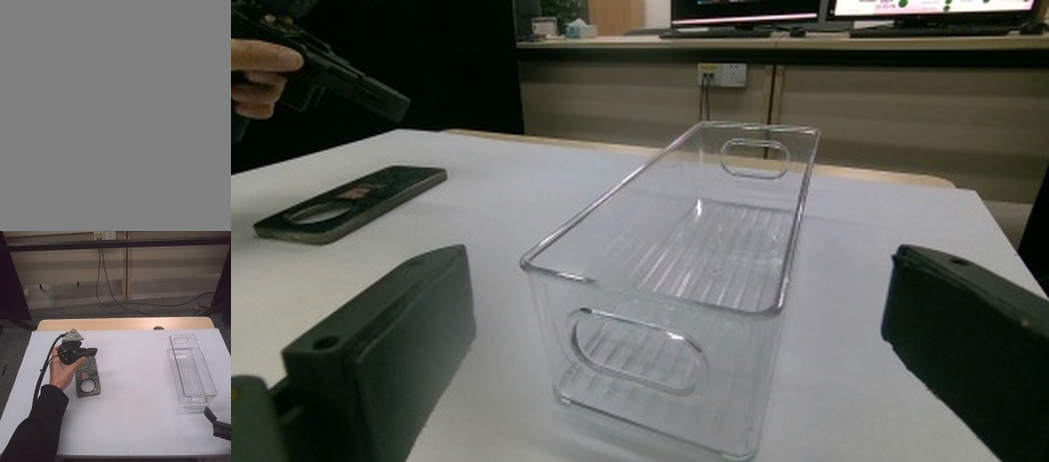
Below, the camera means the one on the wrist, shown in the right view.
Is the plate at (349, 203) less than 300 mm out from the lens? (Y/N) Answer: N.
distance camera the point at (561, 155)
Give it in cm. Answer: Maybe 53.9 cm.
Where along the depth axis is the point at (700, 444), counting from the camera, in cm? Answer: Approximately 16.9 cm.
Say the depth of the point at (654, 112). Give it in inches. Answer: The camera is 65.0 in from the point at (654, 112).
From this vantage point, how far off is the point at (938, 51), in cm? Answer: About 111.9 cm.
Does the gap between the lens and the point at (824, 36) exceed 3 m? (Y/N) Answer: N.
